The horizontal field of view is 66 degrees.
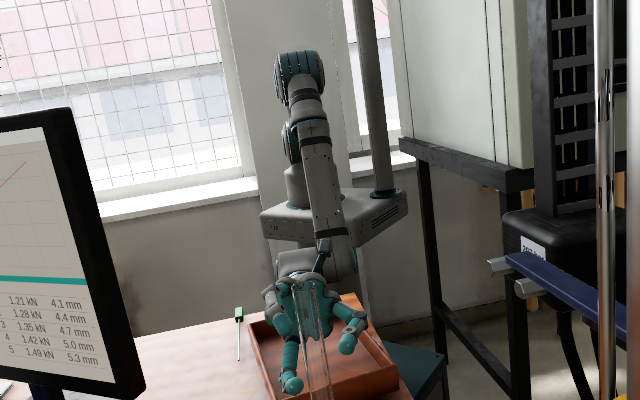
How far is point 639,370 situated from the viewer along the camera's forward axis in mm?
421

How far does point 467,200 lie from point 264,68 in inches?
42.34

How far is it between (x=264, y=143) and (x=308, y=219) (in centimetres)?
72.2

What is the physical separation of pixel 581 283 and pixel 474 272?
67.90 inches

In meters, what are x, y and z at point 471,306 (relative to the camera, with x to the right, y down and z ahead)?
(0.725, 0.509, 2.350)

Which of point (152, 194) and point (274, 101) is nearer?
point (274, 101)

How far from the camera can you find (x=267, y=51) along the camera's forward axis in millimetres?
1849

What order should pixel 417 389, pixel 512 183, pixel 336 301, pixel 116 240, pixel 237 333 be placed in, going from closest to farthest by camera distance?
pixel 336 301 → pixel 237 333 → pixel 512 183 → pixel 417 389 → pixel 116 240

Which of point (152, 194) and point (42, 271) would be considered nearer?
point (42, 271)

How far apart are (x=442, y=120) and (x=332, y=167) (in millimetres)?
776

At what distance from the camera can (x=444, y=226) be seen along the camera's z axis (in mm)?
2238

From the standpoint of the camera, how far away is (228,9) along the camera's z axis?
1797 mm

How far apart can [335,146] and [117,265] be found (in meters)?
1.033

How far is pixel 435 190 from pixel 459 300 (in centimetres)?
55.8

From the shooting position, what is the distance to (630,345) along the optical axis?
0.428 metres

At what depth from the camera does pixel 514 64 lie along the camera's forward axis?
1130mm

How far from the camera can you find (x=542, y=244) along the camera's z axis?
2.897 ft

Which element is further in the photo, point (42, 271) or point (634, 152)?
point (42, 271)

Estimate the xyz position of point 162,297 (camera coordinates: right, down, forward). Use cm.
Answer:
(-67.6, 41.8, 210.9)

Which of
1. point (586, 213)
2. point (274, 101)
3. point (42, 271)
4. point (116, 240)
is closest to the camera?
point (42, 271)

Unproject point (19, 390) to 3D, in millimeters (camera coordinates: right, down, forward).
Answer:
(-584, 370, 956)

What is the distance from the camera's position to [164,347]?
40.74 inches

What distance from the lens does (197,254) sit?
2091mm
